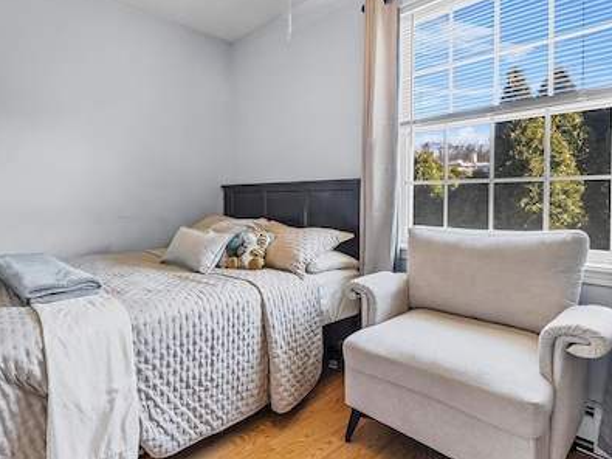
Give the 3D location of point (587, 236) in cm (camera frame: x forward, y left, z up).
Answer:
(193, -120, -1)

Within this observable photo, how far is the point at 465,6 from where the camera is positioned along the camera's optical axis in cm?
226

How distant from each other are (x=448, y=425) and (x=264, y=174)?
2296 mm

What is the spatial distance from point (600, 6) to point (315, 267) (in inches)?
71.1

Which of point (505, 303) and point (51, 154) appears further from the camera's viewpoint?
point (51, 154)

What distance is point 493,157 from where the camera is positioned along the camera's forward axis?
2.24 meters

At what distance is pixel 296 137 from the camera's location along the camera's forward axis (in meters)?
3.04

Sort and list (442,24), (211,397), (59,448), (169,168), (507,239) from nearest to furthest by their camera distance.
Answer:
(59,448), (211,397), (507,239), (442,24), (169,168)

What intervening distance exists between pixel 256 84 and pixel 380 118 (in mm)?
1439

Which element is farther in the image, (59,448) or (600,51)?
(600,51)

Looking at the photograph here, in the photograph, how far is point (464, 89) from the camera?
2298 mm

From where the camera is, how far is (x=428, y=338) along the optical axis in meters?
1.73

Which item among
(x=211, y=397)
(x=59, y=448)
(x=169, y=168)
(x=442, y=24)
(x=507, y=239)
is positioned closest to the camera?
(x=59, y=448)

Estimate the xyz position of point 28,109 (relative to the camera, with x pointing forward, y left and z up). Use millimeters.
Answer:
(2302, 1906, 822)

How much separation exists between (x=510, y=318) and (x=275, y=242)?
1.24 m

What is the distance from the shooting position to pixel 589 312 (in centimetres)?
164

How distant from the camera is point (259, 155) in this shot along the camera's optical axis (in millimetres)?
3346

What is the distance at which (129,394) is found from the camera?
1339 mm

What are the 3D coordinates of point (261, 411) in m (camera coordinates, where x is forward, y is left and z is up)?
(2.04, 0.25, -0.92)

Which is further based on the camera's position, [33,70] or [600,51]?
[33,70]

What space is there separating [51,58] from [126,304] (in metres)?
2.07

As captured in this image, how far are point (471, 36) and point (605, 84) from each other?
26.8 inches

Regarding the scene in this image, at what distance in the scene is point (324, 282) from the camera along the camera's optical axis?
2.27 meters
